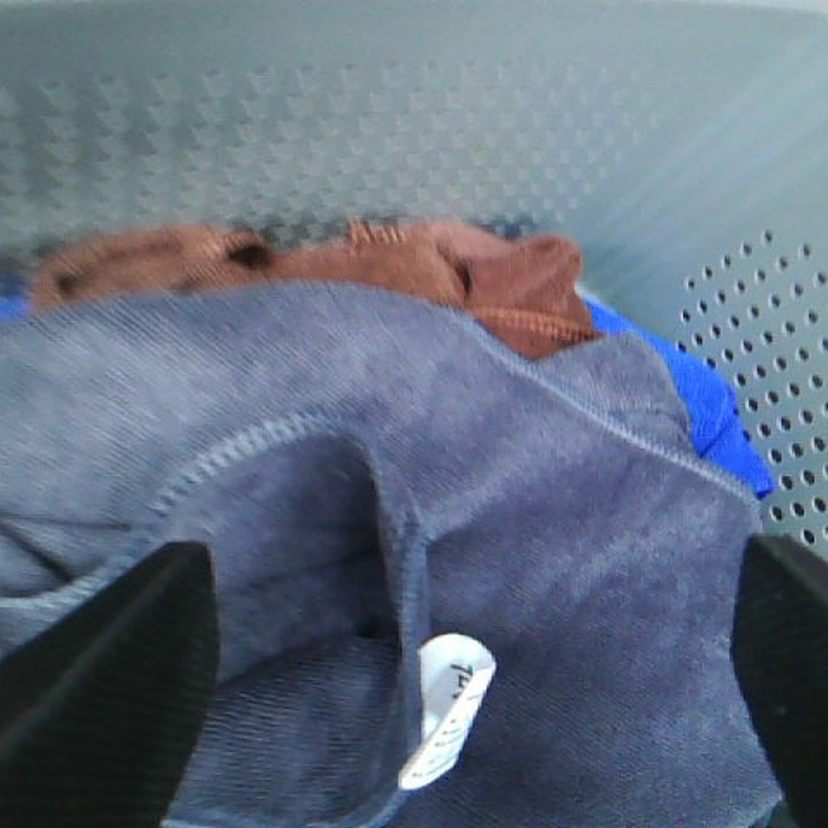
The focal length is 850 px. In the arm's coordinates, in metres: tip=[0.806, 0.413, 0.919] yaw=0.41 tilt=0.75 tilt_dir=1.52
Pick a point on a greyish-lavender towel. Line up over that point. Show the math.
Greyish-lavender towel: pixel (359, 520)
Going straight down, the gripper lands at: (293, 613)
Offset right in the image ≈ 0.014 m
Offset up in the image ≈ 0.024 m
Image right, in the arm's axes = (cos(yaw), sin(yaw)) = (cos(0.41), sin(0.41)) = (0.917, 0.399)
Image up, in the arm's axes = (-sin(yaw), cos(yaw)) = (-0.399, 0.917)
Move = offset right × image right + offset up × image up = 0.014 × (0.917, 0.399) + 0.024 × (-0.399, 0.917) = (0.003, 0.028) m
Goal = tip + move = (0.806, 0.413) + (0.003, 0.028) = (0.809, 0.441) m
Length of the move = √(0.003² + 0.028²) = 0.028 m
Lined up before the move (within 0.02 m)? 0.028 ≥ 0.02, so no
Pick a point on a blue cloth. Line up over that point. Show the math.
Blue cloth: pixel (711, 416)
Going straight down, the gripper lands at: (293, 613)
Offset right in the image ≈ 0.157 m
Offset up in the image ≈ 0.075 m
Image right, in the arm's axes = (cos(yaw), sin(yaw)) = (cos(0.41), sin(0.41)) = (0.917, 0.399)
Image up, in the arm's axes = (-sin(yaw), cos(yaw)) = (-0.399, 0.917)
Move = offset right × image right + offset up × image up = 0.157 × (0.917, 0.399) + 0.075 × (-0.399, 0.917) = (0.114, 0.131) m
Goal = tip + move = (0.806, 0.413) + (0.114, 0.131) = (0.920, 0.544) m
Length of the move = √(0.114² + 0.131²) = 0.174 m
Lined up before the move (within 0.02 m)? 0.174 ≥ 0.02, so no
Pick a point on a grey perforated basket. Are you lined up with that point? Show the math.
Grey perforated basket: pixel (823, 433)
Going straight down, the gripper lands at: (293, 613)
Offset right in the image ≈ 0.176 m
Offset up in the image ≈ 0.063 m
Image right, in the arm's axes = (cos(yaw), sin(yaw)) = (cos(0.41), sin(0.41)) = (0.917, 0.399)
Image up, in the arm's axes = (-sin(yaw), cos(yaw)) = (-0.399, 0.917)
Move = offset right × image right + offset up × image up = 0.176 × (0.917, 0.399) + 0.063 × (-0.399, 0.917) = (0.136, 0.128) m
Goal = tip + move = (0.806, 0.413) + (0.136, 0.128) = (0.942, 0.541) m
Length of the move = √(0.136² + 0.128²) = 0.187 m
Lined up (within 0.02 m)? 0.187 ≥ 0.02, so no
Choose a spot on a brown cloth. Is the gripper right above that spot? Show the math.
Brown cloth: pixel (428, 266)
Going straight down, the gripper lands at: (293, 613)
Offset right in the image ≈ 0.035 m
Offset up in the image ≈ 0.105 m
Image right, in the arm's axes = (cos(yaw), sin(yaw)) = (cos(0.41), sin(0.41)) = (0.917, 0.399)
Image up, in the arm's axes = (-sin(yaw), cos(yaw)) = (-0.399, 0.917)
Move = offset right × image right + offset up × image up = 0.035 × (0.917, 0.399) + 0.105 × (-0.399, 0.917) = (-0.010, 0.110) m
Goal = tip + move = (0.806, 0.413) + (-0.010, 0.110) = (0.796, 0.523) m
Length of the move = √((-0.010)² + 0.110²) = 0.110 m
Lined up (within 0.02 m)? 0.110 ≥ 0.02, so no
